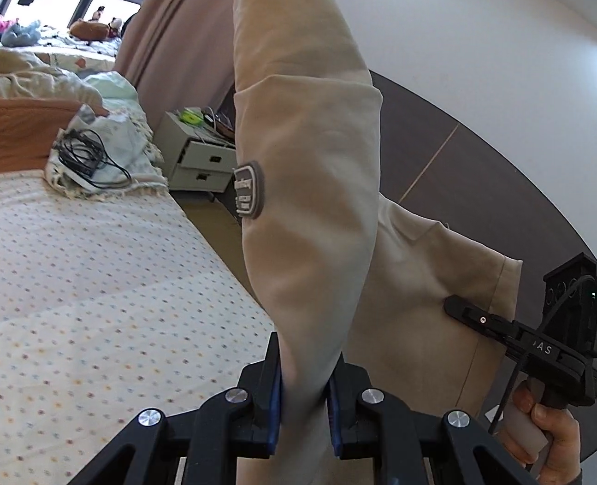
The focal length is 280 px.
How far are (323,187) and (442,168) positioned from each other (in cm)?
111.8

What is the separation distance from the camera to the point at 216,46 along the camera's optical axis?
1.286 metres

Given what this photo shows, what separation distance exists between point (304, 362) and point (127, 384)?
32.7 cm

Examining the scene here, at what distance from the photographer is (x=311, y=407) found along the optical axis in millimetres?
85

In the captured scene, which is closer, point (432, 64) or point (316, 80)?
point (316, 80)

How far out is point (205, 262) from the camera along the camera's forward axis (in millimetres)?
561

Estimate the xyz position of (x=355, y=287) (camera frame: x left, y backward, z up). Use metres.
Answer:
(-0.018, -0.087, -0.014)

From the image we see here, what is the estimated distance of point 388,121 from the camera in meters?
1.114

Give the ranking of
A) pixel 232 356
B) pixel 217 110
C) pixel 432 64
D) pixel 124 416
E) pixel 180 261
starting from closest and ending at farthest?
1. pixel 124 416
2. pixel 232 356
3. pixel 180 261
4. pixel 432 64
5. pixel 217 110

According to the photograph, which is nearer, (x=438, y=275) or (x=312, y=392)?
(x=312, y=392)

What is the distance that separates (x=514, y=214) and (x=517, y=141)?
12.02 inches

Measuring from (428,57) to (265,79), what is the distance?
1358 mm

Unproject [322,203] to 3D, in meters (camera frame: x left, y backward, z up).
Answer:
(-0.007, -0.085, 0.012)

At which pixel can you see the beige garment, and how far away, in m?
(304, 151), 0.085 m

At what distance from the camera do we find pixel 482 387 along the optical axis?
174 mm

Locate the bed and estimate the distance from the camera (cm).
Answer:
(73, 270), 35.4 cm

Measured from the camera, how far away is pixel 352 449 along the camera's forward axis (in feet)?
0.195

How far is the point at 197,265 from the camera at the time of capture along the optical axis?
1.765ft

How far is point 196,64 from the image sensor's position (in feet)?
4.254
